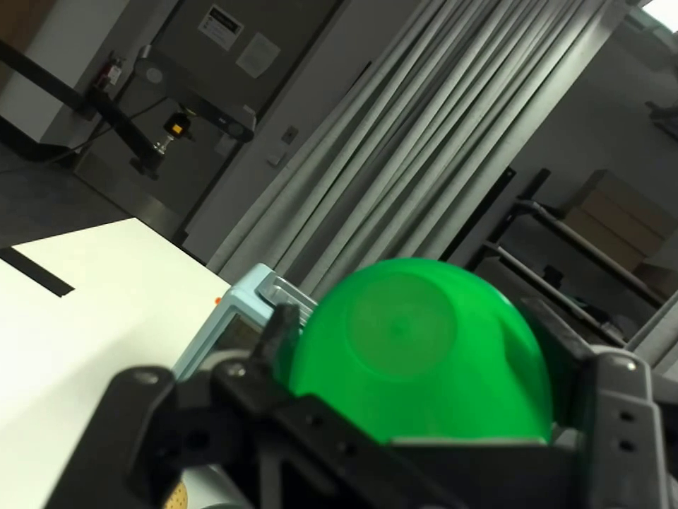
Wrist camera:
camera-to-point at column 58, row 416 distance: 1.6ft
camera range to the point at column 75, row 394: 1.7ft
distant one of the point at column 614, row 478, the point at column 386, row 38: the point at column 386, row 38
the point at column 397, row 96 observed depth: 8.8ft
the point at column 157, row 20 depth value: 9.2ft
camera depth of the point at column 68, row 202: 8.7ft
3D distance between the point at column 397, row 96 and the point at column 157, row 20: 4.6ft
